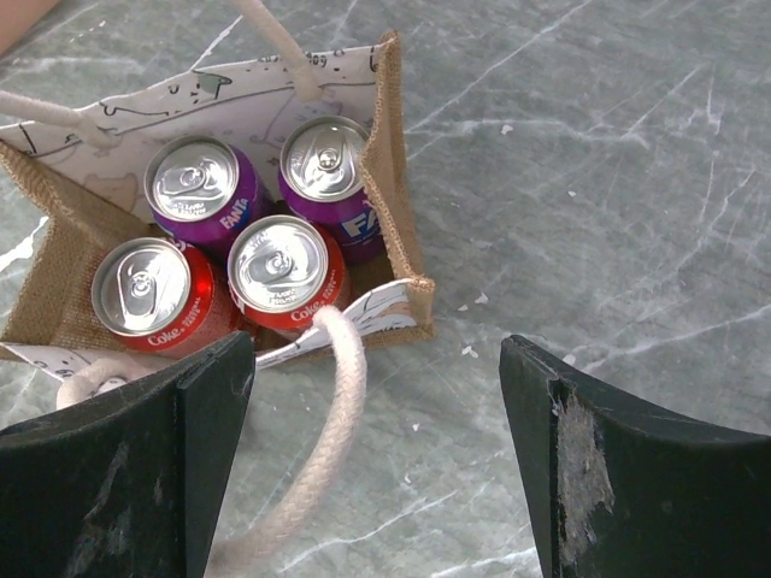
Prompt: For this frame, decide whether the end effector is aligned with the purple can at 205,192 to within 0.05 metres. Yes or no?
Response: No

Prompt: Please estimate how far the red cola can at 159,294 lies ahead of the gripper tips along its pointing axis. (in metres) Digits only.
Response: 0.072

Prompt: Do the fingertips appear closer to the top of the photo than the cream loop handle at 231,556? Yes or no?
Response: Yes

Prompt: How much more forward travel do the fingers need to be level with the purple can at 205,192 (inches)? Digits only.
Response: 4.9

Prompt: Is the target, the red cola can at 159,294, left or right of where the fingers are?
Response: left

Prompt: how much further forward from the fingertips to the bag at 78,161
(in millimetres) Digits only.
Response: 145

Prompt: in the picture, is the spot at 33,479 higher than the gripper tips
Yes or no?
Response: No

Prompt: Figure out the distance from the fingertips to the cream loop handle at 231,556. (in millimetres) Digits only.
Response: 73

